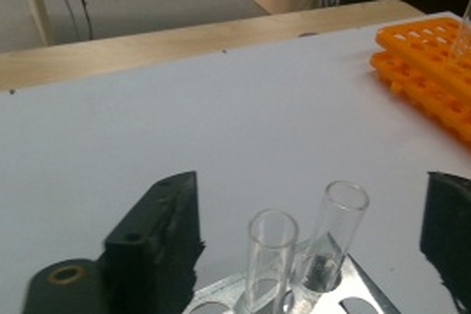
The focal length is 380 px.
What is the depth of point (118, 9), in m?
1.859
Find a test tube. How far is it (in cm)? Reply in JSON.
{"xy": [344, 206], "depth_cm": 12.9}
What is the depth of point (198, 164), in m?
0.286
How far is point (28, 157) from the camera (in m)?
0.267
